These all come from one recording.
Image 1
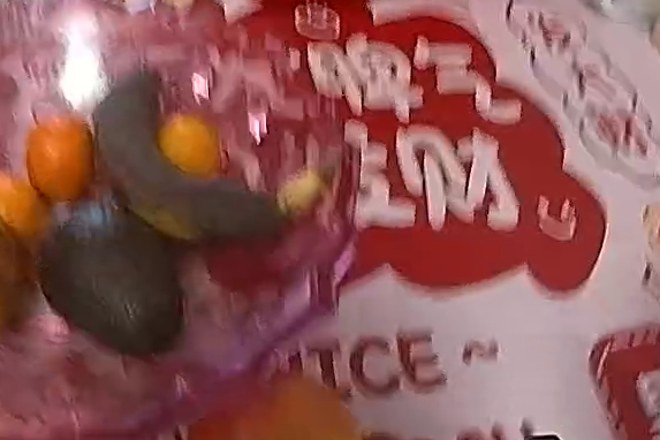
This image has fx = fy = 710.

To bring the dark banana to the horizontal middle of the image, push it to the right.
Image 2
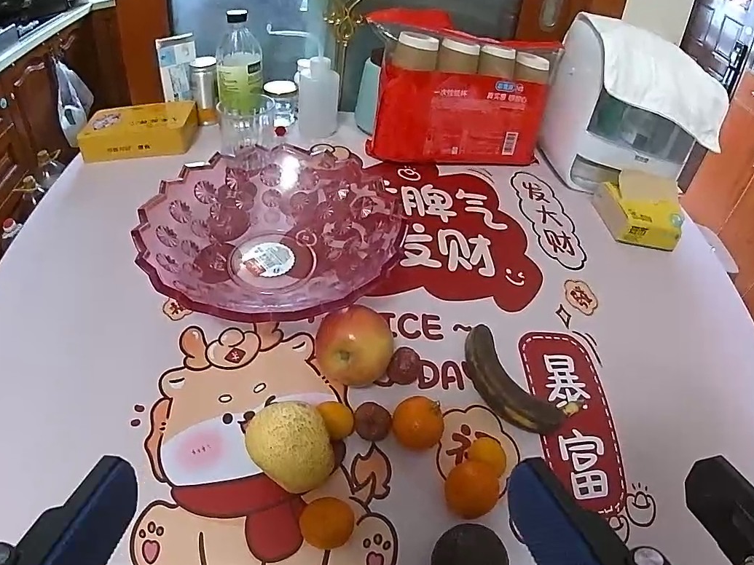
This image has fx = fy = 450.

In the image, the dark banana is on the right.
